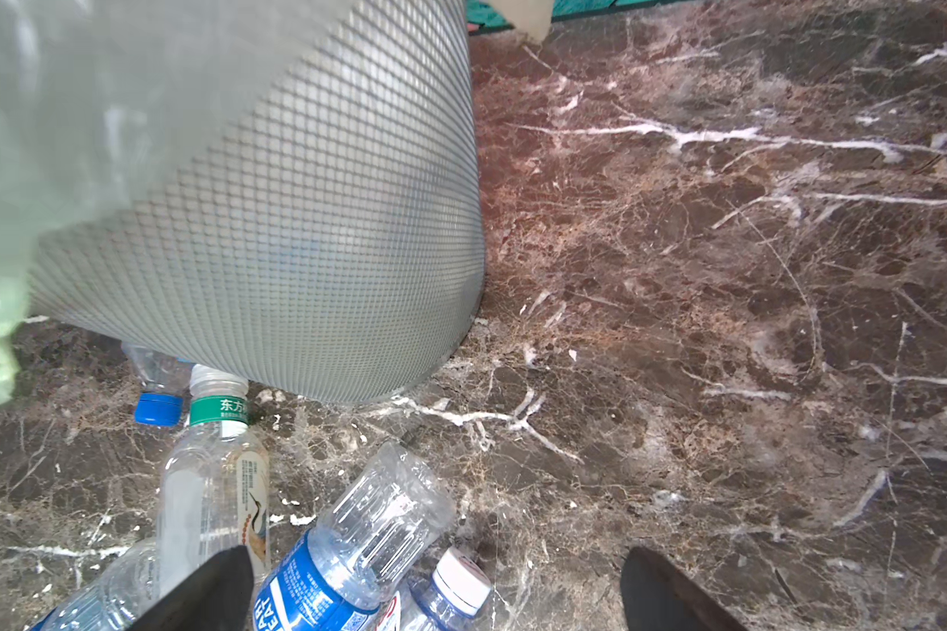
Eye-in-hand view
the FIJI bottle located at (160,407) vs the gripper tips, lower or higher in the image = higher
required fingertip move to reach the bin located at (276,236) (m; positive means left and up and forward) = 0.048, 0.064, 0.062
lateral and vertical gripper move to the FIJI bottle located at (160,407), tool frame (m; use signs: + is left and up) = 0.214, -0.086
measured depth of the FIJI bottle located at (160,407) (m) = 0.304
